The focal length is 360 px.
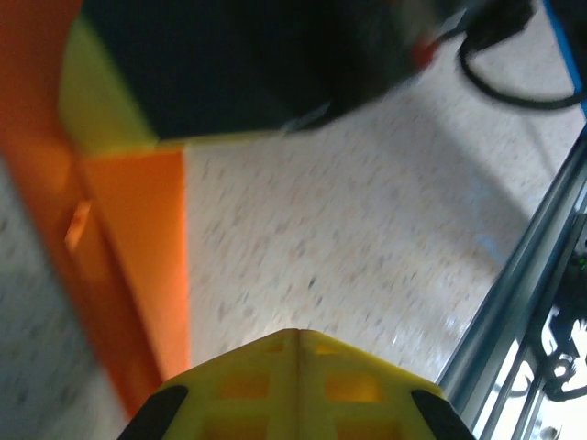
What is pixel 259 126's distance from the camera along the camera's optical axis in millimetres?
90

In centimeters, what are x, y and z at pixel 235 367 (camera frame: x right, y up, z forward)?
(-1.2, -3.0, 7.1)

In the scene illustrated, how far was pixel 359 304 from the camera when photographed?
0.177m

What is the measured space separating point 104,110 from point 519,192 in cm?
32.5

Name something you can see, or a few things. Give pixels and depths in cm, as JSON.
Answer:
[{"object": "orange paper", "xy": [138, 239], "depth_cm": 12.2}]

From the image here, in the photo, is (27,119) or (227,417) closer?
(227,417)

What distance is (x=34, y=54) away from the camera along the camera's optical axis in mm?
112

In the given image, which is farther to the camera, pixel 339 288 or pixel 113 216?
pixel 339 288

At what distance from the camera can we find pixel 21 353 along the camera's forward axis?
0.100m

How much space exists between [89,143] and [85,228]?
0.090 feet

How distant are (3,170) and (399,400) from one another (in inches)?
4.75

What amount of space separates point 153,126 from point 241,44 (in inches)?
1.18

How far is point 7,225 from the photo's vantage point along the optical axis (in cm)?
10.2

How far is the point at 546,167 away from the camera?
351mm

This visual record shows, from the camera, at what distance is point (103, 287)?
0.372ft

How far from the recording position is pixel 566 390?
0.280 meters

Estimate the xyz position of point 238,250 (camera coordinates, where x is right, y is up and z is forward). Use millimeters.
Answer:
(-22, -13, 143)

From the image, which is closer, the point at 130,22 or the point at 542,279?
the point at 130,22
